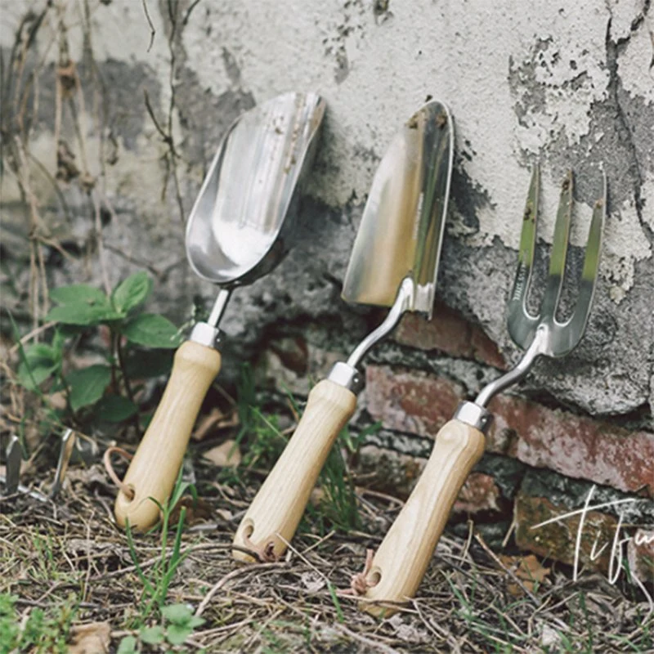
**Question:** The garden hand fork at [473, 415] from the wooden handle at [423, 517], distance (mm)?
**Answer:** Approximately 69 mm.

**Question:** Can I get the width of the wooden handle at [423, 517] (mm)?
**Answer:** That'd be about 27 mm.

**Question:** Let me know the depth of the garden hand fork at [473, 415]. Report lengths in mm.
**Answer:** Approximately 964 mm.

